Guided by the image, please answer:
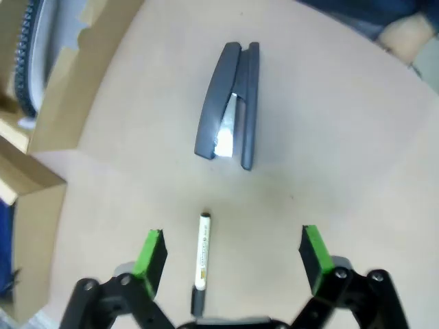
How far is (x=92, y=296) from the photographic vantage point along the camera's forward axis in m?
0.08

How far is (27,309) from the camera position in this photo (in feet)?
0.79

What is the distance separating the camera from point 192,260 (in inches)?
10.57

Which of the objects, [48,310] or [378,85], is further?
[48,310]

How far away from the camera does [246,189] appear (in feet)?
0.83

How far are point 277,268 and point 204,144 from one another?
0.16 meters

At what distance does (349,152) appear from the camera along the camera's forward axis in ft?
0.79

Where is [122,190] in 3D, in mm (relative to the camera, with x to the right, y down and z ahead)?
(-111, 23, 267)

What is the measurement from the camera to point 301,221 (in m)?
0.25

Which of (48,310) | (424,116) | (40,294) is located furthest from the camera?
(48,310)

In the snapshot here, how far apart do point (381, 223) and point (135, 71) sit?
1.094 ft

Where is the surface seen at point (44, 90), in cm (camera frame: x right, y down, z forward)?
(-16.7, -7.6, 18.6)

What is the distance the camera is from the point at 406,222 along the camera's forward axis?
0.24 metres

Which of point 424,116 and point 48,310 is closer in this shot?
point 424,116

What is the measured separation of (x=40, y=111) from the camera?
0.18m

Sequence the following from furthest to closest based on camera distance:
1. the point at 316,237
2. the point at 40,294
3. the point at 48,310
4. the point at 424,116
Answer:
the point at 48,310 > the point at 40,294 > the point at 424,116 > the point at 316,237

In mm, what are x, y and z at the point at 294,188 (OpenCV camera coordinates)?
(78, 19, 250)

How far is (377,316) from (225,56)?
22.5 centimetres

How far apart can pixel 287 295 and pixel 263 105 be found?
220 mm

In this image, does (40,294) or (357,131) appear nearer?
(357,131)

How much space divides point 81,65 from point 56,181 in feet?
0.48

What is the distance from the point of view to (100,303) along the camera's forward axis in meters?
0.08

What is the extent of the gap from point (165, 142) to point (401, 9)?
36.6 cm
